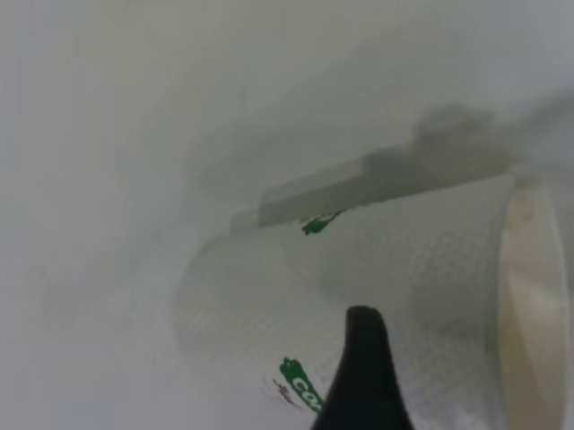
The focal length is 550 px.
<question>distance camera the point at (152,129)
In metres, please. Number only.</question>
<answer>0.277</answer>
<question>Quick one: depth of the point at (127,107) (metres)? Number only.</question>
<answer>0.278</answer>
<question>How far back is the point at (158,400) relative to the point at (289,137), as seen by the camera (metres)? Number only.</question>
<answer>0.101</answer>
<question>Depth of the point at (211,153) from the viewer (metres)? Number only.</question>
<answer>0.267</answer>
